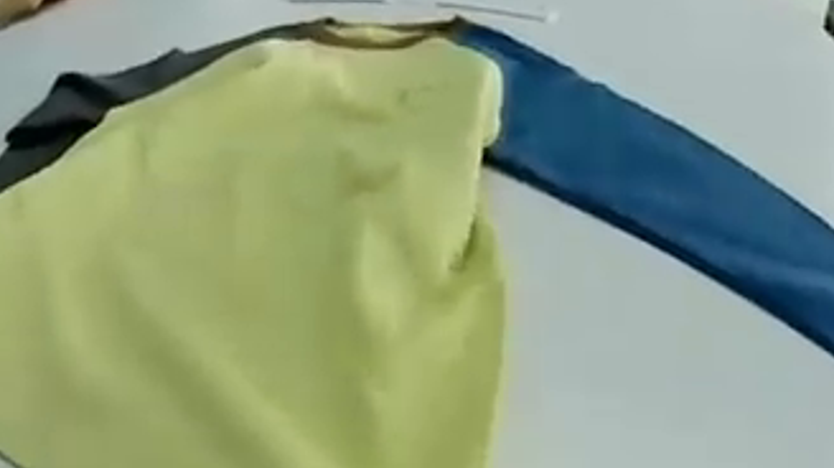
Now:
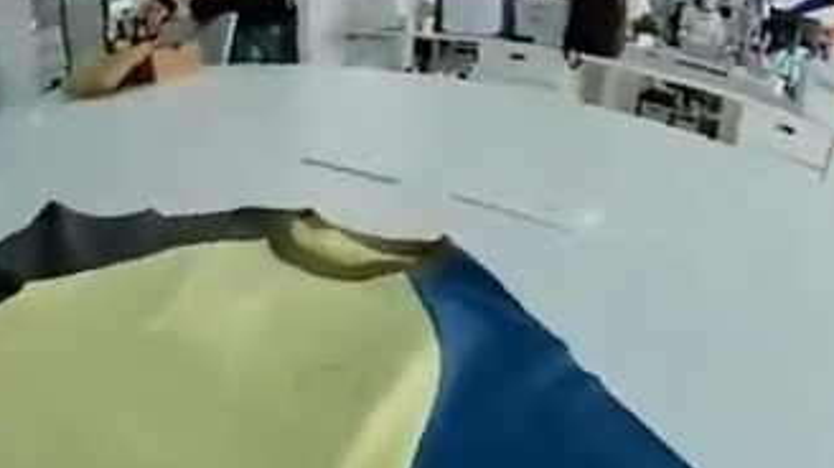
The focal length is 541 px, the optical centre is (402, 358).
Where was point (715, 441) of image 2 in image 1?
[696, 121]
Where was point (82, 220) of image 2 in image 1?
[107, 76]
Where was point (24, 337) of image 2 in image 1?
[118, 138]
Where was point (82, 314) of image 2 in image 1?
[172, 108]
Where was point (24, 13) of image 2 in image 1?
out of view
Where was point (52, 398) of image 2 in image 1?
[183, 155]
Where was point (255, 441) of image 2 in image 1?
[394, 126]
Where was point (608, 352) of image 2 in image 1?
[602, 78]
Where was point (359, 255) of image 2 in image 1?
[395, 35]
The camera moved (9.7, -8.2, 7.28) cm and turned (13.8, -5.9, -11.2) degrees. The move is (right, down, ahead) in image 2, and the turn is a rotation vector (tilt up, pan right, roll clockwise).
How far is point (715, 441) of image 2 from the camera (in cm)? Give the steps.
Match in image 1: (696, 121)
Lens distortion: too large to triangulate
Estimated depth ≈ 22.6 cm
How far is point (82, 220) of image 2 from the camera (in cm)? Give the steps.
Match in image 1: (107, 76)
Lens distortion: too large to triangulate
Estimated depth ≈ 39.9 cm
